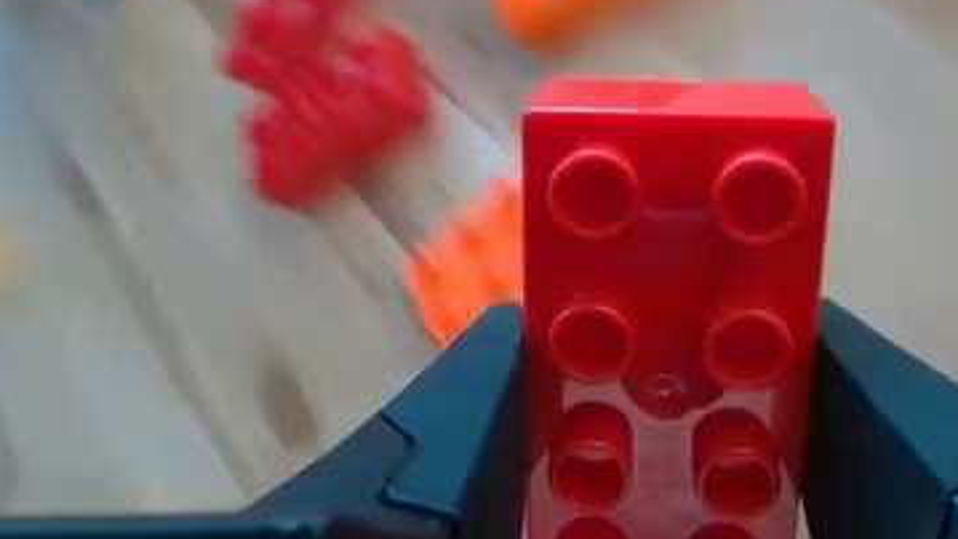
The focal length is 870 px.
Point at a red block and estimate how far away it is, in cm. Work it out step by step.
Location: (671, 350)
Edge pixels: (527, 350), (810, 362)
Apparent size = sqrt((810 - 527)^2 + (362 - 350)^2) = 283 px
True size ≈ 2.9 cm
Depth = focal length * true size / apparent size = 870 * 2.9 / 283 = 8.9 cm
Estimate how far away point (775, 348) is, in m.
0.087
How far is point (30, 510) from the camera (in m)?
0.328
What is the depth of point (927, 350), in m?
0.179
